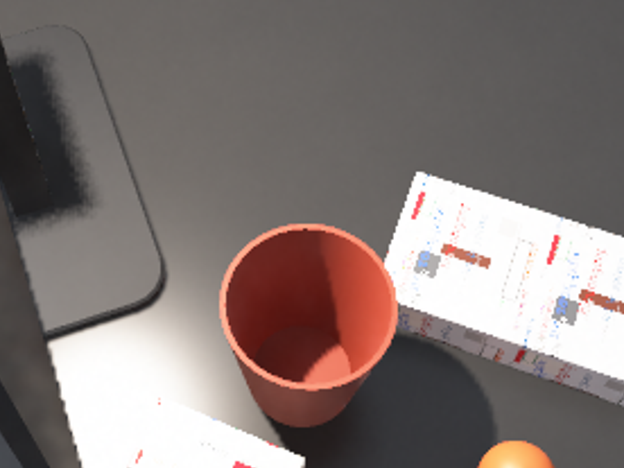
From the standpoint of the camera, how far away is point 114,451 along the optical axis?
0.71m

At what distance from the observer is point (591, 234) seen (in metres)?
0.74

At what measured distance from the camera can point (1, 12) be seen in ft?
2.75

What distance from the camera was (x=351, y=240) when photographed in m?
0.65

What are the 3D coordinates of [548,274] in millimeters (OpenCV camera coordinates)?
(136, 23, 727)

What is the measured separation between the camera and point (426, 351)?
2.440ft

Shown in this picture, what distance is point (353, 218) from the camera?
0.78m

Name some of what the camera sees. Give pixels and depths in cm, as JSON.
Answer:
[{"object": "monitor", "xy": [66, 102], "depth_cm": 79.6}, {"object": "cup", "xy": [306, 319], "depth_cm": 73.6}]

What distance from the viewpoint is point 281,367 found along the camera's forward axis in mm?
731

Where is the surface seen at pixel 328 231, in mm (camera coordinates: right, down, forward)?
(9, -1, 651)

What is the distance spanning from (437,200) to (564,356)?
11.7cm

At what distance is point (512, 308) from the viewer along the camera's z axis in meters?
0.72
